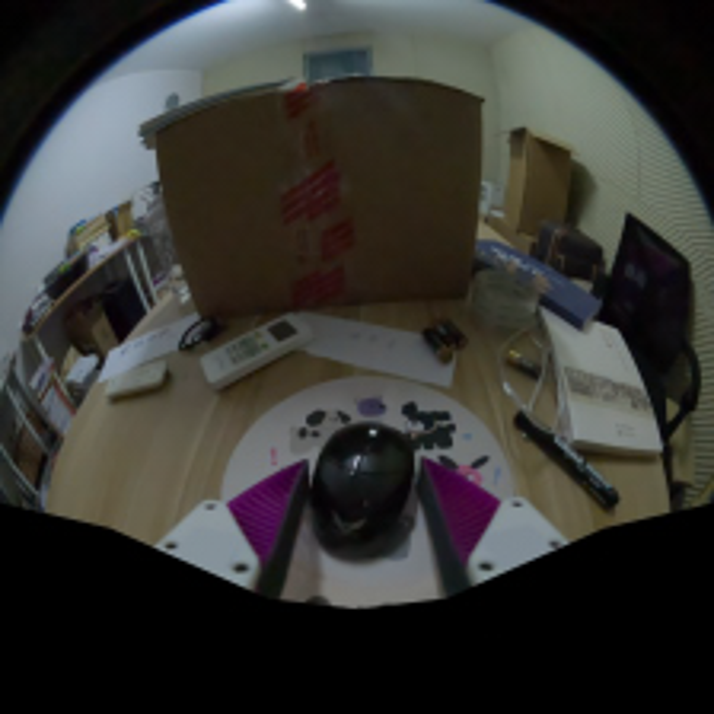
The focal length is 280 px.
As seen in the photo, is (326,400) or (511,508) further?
(326,400)

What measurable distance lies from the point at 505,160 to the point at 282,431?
3.830 metres

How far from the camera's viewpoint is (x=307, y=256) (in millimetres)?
336

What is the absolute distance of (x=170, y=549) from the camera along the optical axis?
0.063 m

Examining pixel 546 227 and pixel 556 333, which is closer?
pixel 556 333

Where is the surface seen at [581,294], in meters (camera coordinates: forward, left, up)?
(0.377, -0.413, 0.113)

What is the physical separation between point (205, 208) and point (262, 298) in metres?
0.153

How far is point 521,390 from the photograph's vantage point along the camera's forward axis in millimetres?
258

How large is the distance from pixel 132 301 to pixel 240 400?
2.201 metres

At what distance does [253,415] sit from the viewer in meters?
0.252

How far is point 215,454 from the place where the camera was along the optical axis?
21.8cm

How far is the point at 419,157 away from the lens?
0.258 m

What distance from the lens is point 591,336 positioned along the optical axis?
29.5 cm

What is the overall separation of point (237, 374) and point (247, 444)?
0.287 feet

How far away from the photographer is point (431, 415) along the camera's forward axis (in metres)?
0.238

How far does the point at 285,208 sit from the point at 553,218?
2168mm

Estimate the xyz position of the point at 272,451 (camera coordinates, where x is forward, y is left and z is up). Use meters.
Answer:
(0.218, 0.072, -0.080)

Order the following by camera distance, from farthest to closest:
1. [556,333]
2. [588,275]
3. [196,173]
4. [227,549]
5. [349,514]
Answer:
[588,275] > [556,333] > [196,173] > [349,514] > [227,549]

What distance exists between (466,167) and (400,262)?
0.161m

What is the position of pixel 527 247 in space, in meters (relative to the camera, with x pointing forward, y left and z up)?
(1.545, -1.166, 0.750)

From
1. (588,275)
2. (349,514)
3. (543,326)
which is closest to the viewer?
(349,514)

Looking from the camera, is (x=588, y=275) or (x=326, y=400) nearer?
(x=326, y=400)

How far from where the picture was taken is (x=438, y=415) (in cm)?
23.8
